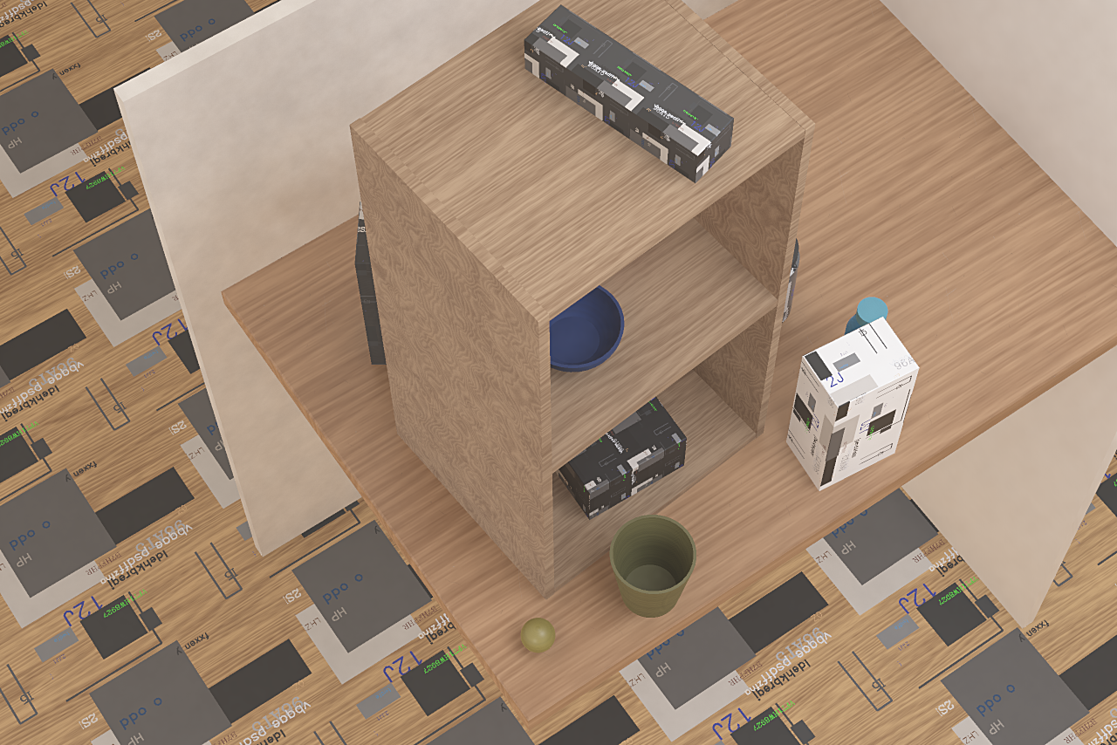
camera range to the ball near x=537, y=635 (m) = 2.07
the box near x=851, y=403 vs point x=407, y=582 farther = point x=407, y=582
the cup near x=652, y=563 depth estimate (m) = 2.14
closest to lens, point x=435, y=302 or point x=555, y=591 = point x=435, y=302
